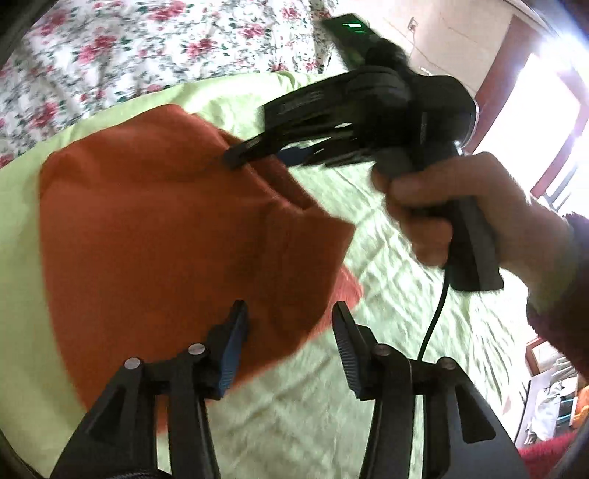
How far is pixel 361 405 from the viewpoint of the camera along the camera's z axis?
13.2cm

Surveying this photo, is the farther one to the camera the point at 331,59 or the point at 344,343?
the point at 331,59

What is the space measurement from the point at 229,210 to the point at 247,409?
0.445ft

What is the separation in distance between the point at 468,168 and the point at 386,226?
190 mm

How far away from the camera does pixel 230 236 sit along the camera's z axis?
14.7cm

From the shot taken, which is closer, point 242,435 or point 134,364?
point 134,364

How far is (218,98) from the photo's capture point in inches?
10.08

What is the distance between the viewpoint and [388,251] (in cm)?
24.0

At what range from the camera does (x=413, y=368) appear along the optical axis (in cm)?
6.7

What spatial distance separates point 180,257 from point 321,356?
0.118 m

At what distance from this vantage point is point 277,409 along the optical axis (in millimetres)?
123

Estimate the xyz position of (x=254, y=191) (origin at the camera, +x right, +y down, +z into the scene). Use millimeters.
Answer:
(-27, -42, 164)

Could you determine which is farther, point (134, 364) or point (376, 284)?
point (376, 284)

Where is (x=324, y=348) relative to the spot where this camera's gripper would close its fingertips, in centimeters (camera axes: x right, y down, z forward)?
(2.6, 3.9, 2.5)

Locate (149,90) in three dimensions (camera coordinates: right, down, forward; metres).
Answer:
(-0.192, -0.214, 0.210)

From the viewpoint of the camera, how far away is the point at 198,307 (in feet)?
0.400

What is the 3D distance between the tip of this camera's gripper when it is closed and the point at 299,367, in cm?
5.1

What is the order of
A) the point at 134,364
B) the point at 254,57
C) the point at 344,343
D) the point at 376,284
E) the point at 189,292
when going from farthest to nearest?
the point at 254,57 → the point at 376,284 → the point at 189,292 → the point at 344,343 → the point at 134,364

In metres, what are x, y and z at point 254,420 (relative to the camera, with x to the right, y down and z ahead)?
(-0.023, 0.111, 0.115)

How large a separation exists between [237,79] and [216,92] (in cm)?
5.6

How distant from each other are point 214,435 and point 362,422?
0.345 ft

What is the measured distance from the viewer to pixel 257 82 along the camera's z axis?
0.999 ft

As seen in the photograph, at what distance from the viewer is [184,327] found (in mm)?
112

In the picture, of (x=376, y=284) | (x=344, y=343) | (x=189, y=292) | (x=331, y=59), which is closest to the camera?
(x=344, y=343)

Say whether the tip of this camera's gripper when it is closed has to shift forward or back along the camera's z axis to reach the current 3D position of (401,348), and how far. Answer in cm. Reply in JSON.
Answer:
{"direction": "forward", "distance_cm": 5.0}

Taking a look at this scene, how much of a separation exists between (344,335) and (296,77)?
0.461 m

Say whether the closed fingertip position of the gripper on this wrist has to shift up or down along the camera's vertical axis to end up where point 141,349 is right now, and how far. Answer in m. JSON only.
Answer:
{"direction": "down", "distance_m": 0.020}
